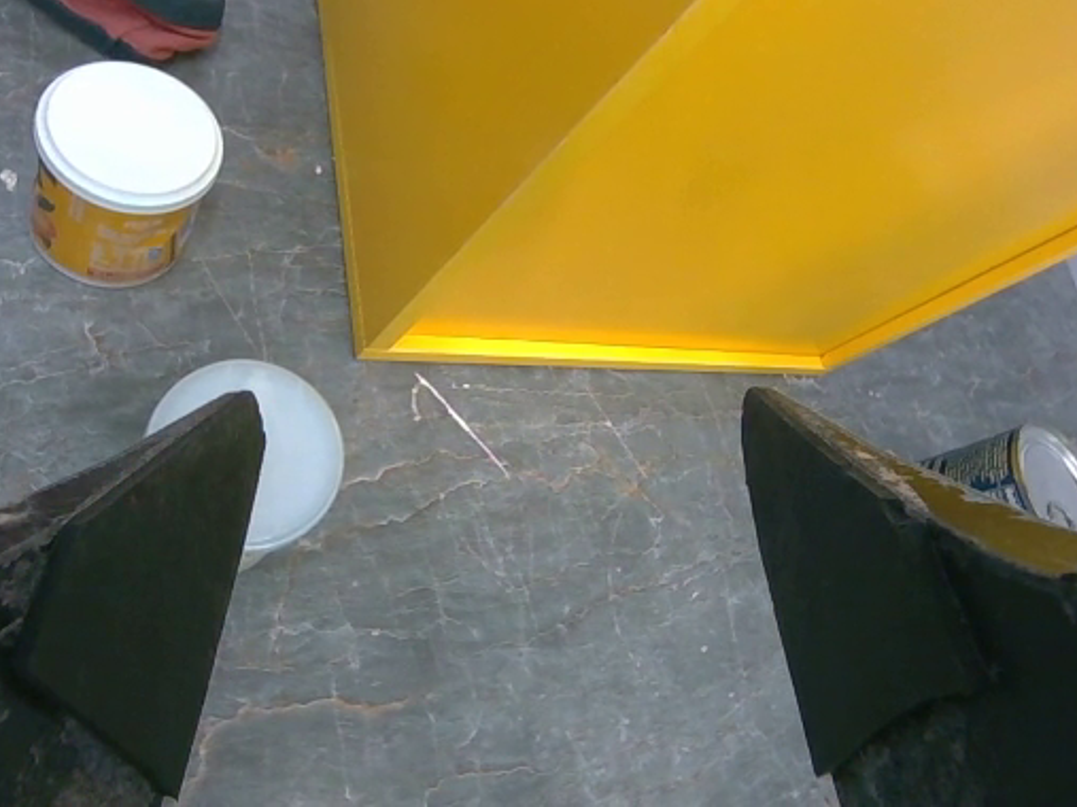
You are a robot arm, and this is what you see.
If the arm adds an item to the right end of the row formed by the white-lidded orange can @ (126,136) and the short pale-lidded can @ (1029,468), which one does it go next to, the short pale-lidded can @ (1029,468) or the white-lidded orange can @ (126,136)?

the short pale-lidded can

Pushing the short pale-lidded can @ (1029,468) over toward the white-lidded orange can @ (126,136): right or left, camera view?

left

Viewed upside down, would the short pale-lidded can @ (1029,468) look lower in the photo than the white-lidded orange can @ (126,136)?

no

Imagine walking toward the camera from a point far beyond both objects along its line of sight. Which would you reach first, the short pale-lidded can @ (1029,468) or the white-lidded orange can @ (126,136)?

the short pale-lidded can

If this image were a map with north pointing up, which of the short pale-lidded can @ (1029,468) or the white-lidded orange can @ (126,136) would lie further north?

the white-lidded orange can

